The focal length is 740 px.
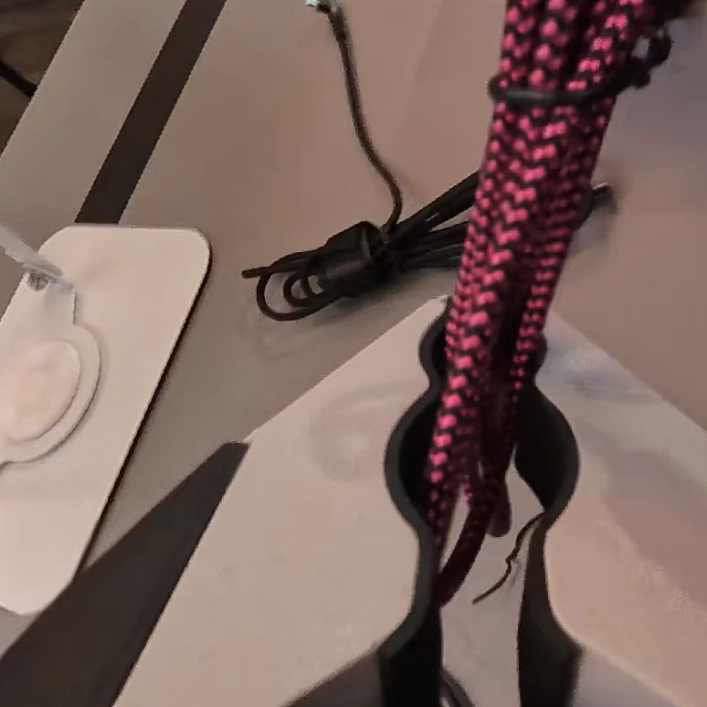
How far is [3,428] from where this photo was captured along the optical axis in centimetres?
47.2

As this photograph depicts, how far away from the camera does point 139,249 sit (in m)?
0.485

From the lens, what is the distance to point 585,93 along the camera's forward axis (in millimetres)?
79

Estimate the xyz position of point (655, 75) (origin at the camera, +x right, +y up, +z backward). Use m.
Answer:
(0.142, 0.129, -0.325)

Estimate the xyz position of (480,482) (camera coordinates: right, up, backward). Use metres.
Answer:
(0.022, -0.021, -0.117)

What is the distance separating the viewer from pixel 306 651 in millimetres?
70

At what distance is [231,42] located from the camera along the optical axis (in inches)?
21.19

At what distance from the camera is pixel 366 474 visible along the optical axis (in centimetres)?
9.0

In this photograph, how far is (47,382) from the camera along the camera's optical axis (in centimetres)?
46.6

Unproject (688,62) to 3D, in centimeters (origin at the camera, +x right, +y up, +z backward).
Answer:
(15.5, 13.3, -31.7)

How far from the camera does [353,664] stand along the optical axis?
68mm

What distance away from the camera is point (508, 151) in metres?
0.091
